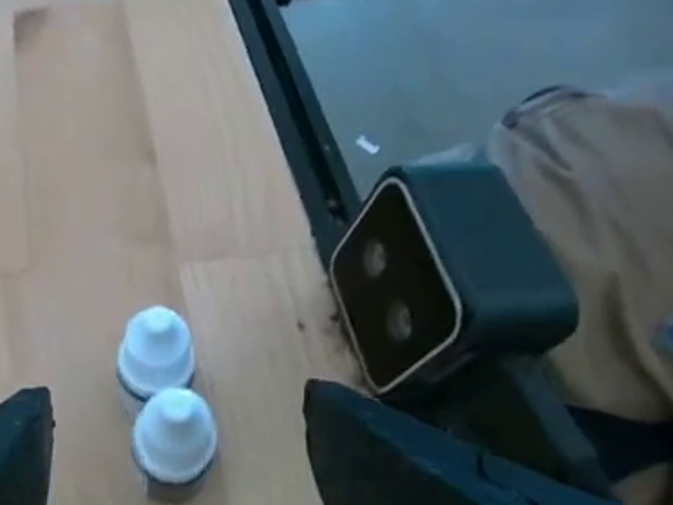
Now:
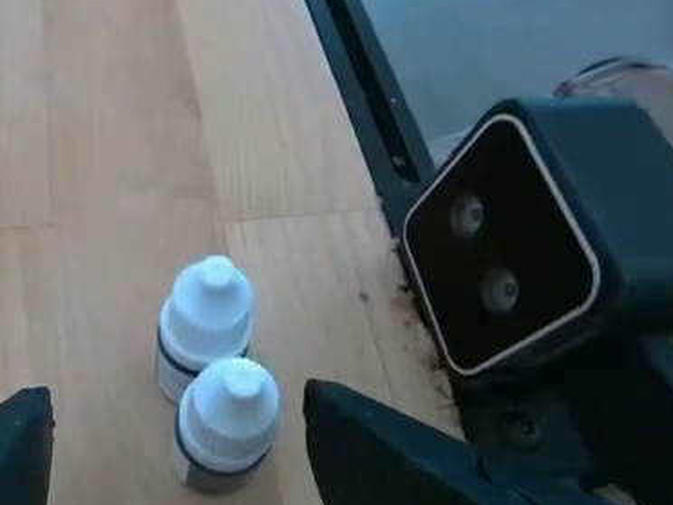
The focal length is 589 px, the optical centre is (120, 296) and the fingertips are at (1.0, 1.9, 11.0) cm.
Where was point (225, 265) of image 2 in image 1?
[164, 313]
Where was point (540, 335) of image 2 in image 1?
[427, 359]
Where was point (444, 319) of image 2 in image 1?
[363, 345]
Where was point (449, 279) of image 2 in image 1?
[364, 311]
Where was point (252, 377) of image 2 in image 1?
[185, 405]
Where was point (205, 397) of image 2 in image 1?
[149, 422]
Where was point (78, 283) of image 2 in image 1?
[52, 321]
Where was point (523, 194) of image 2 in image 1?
[411, 242]
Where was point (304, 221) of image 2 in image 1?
[249, 261]
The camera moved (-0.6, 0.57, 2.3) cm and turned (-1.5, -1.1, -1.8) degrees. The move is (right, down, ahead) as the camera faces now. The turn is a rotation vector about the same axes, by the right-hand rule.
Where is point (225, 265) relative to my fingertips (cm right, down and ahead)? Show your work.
Match in image 1: (164, 313)
Lens distortion: small
Corrected for the turn = (164, 313) rotated by (1.5, 1.1, 1.8) degrees = (175, 299)
Parallax in x = 175 - 225 = -50 px
Pixels from centre = 175 - 120 = 55 px
Depth = (focal length * move right - pixels from centre * move ahead) / parallax = (589 * (-0.6) - 55 * 2.3) / (-50) = (-353.4 - 126.5) / (-50) = -479.9 / (-50) = 9.6 cm
Right of the camera = (x - centre x) * depth / focal length = (225 - 120) * 9.6 / 589 = 1.7 cm
Down from the camera = (y - centre y) * depth / focal length = (265 - 296) * 9.6 / 589 = -0.5 cm
Offset = (right, down, depth) - fingertips = (1.7, -0.5, 9.6) - (1.0, 1.9, 11.0) = (0.7, -2.4, -1.4) cm
If I closed now, would that point be between the fingertips? no
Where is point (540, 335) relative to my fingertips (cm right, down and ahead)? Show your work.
Match in image 1: (427, 359)
Lens distortion: small
Corrected for the turn = (427, 359) rotated by (1.5, 1.1, 1.8) degrees = (439, 354)
Parallax in x = 439 - 540 = -101 px
Pixels from centre = 439 - 120 = 319 px
Depth = (focal length * move right - pixels from centre * move ahead) / parallax = (589 * (-0.6) - 319 * 2.3) / (-101) = (-353.4 - 733.7) / (-101) = -1087.1 / (-101) = 10.8 cm
Right of the camera = (x - centre x) * depth / focal length = (540 - 120) * 10.8 / 589 = 7.7 cm
Down from the camera = (y - centre y) * depth / focal length = (335 - 296) * 10.8 / 589 = 0.7 cm
Offset = (right, down, depth) - fingertips = (7.7, 0.7, 10.8) - (1.0, 1.9, 11.0) = (6.7, -1.2, -0.2) cm
If I closed now, would that point be between the fingertips? no
